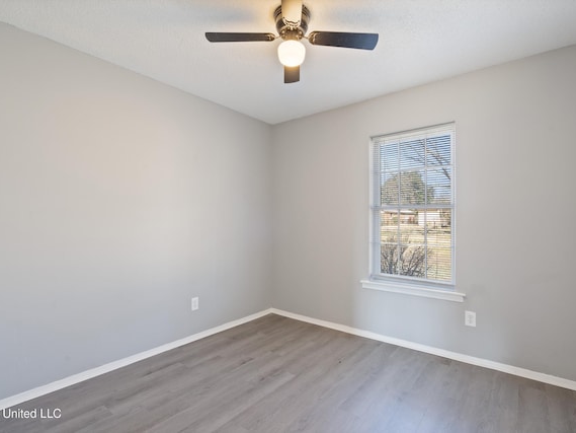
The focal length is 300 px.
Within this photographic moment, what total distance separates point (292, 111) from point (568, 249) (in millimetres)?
2916

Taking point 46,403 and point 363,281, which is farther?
point 363,281

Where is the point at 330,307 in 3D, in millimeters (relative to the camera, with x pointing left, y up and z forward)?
(-505, -1070, 3479)

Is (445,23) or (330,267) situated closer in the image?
(445,23)

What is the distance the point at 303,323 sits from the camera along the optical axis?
360 centimetres

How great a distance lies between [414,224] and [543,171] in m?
1.08

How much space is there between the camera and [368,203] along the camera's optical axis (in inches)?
126

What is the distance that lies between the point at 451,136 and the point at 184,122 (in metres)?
2.63

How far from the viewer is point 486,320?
246 centimetres

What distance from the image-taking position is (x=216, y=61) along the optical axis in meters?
2.49

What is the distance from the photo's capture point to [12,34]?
2.09 metres

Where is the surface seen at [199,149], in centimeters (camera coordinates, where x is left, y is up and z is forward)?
(94, 72, 324)

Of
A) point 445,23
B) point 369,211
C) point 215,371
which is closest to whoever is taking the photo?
point 445,23

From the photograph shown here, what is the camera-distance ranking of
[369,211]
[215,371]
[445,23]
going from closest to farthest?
[445,23], [215,371], [369,211]

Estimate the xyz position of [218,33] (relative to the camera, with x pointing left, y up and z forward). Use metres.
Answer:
(0.40, 1.04, 1.71)

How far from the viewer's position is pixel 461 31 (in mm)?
2028

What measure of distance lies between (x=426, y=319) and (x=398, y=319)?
277 millimetres

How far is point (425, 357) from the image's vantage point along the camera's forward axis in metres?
2.66

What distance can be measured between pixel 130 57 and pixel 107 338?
2321mm

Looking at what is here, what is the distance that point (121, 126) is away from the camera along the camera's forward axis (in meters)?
2.64

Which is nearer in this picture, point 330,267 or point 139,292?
point 139,292

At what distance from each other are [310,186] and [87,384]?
2.80 metres

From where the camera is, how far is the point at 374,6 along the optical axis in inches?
71.5
